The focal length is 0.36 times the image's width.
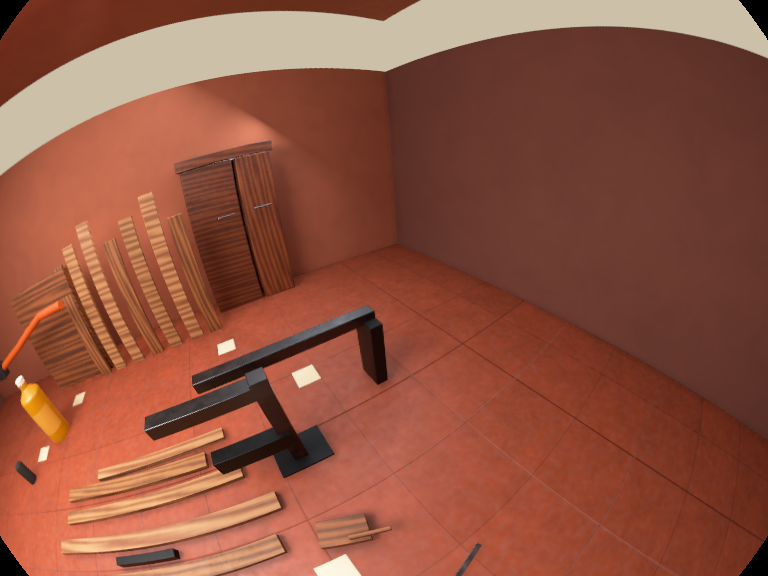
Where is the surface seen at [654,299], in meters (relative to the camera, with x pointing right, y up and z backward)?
(1.885, -0.080, -1.259)

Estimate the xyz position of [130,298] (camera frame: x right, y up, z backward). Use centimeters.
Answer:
(-215.9, -8.9, -164.4)

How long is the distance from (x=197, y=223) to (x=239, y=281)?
728mm

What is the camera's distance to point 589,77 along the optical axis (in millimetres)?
1092

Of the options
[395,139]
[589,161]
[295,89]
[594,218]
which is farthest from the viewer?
[395,139]

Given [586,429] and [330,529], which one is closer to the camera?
[330,529]

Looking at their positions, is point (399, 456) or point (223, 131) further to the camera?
point (223, 131)

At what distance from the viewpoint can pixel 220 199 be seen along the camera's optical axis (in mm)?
2112

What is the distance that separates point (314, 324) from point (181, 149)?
2.120m

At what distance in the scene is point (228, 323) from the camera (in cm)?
233.6

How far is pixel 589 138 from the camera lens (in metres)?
1.323

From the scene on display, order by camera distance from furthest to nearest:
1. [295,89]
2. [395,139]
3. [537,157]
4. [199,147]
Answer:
1. [395,139]
2. [295,89]
3. [199,147]
4. [537,157]

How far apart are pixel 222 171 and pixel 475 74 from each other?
2.405 m

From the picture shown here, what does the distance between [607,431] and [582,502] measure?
0.488 meters

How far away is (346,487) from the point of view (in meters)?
1.059

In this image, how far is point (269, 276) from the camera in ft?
8.730

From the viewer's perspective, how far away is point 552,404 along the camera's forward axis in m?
1.331

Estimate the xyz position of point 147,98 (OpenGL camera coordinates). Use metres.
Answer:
(-2.191, 1.756, -1.430)

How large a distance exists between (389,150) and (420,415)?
299.5 cm

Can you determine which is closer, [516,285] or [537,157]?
[537,157]

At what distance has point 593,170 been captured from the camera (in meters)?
1.400

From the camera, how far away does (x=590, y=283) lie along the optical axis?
1.707 m

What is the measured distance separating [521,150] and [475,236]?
0.986 m
